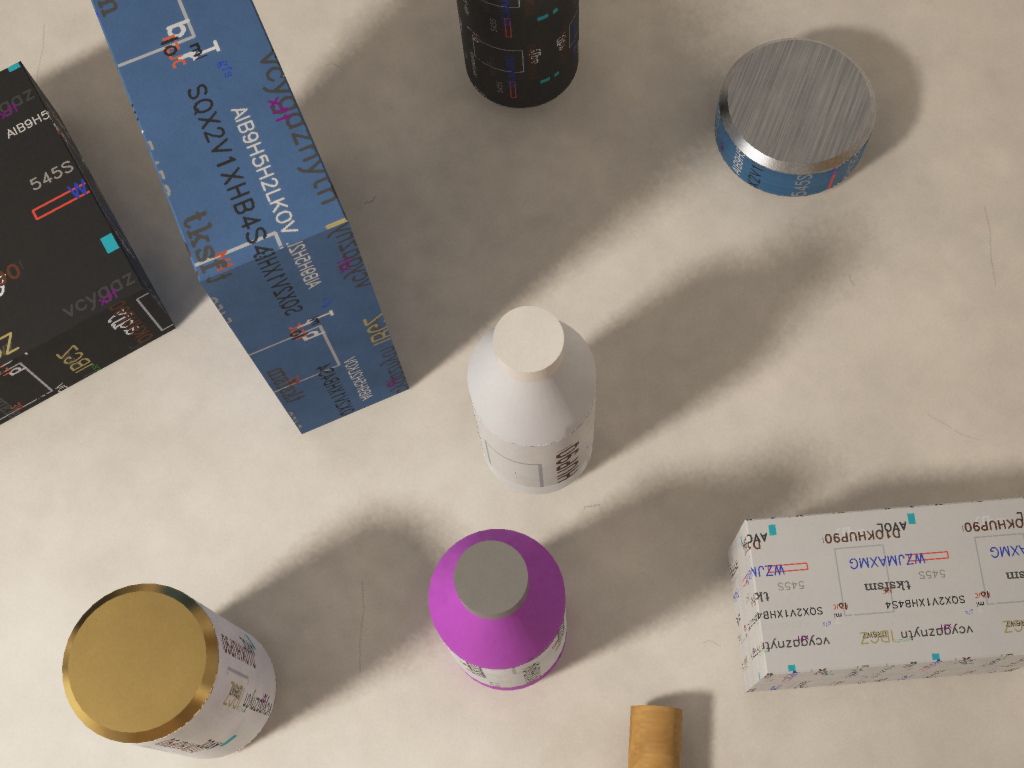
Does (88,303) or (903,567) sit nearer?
(903,567)

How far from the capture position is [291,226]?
0.518m

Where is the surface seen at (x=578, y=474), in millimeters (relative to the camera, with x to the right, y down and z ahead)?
(35, 47, 688)

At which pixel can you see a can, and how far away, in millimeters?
[794,117], 716 millimeters

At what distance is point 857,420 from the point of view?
0.696m

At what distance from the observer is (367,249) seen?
740mm

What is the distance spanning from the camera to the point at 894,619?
1.931ft

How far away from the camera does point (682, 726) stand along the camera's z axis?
0.649 m

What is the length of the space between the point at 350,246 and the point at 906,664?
0.995 ft

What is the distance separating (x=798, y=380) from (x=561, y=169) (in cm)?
17.9

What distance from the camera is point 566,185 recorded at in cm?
74.8

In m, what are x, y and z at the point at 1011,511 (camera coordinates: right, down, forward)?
(0.227, 0.058, 0.602)

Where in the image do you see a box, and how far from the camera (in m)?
[254, 201], 0.522 m

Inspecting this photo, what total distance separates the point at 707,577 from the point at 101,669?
0.297 meters

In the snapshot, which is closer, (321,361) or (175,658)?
(175,658)

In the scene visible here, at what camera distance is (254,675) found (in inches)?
24.19

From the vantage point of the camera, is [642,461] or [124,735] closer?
[124,735]

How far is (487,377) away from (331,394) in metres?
0.121

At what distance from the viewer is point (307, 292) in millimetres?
559
